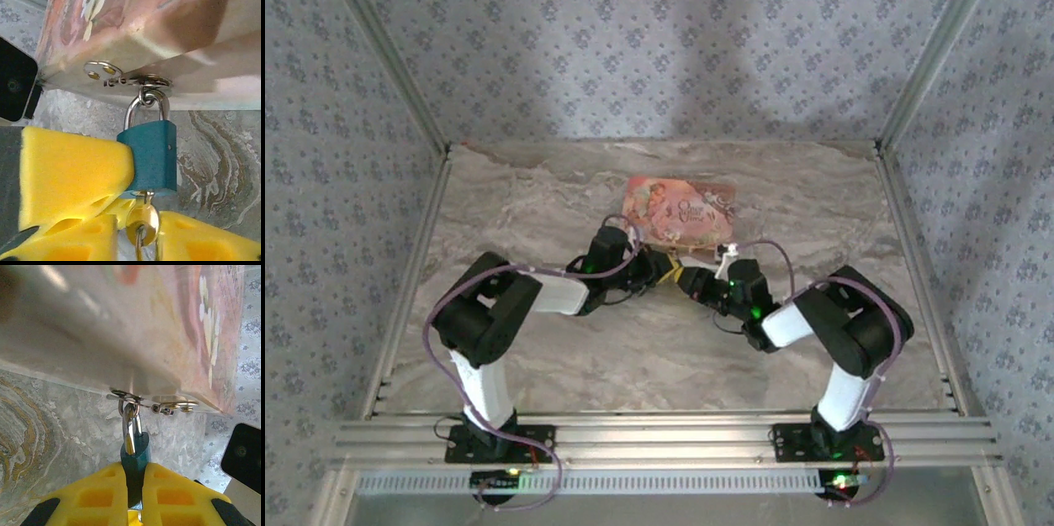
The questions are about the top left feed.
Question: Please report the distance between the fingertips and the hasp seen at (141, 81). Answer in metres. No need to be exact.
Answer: 0.05 m.

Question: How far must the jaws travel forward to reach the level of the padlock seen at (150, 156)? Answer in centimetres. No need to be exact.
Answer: 1 cm.

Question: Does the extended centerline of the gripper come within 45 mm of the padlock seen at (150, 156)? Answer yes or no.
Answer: Yes.

